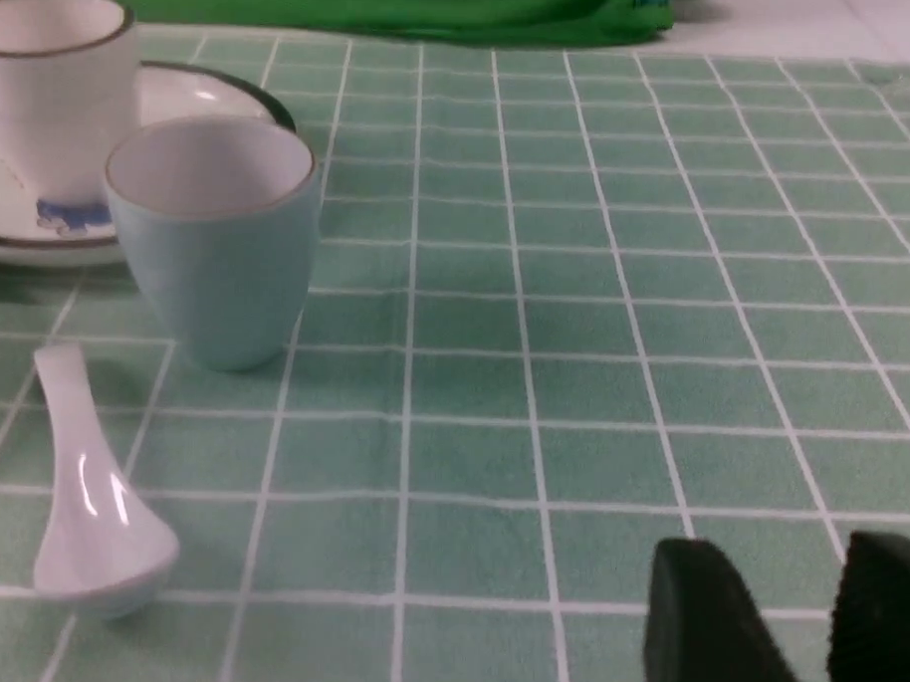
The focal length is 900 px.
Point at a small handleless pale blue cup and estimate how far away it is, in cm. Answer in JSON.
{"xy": [211, 176], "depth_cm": 34.9}
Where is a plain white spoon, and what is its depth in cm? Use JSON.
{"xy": [110, 545], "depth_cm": 27.3}
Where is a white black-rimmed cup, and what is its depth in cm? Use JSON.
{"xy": [70, 116], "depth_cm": 38.6}
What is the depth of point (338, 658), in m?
0.26
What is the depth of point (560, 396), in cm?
35.2
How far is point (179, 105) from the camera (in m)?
0.49
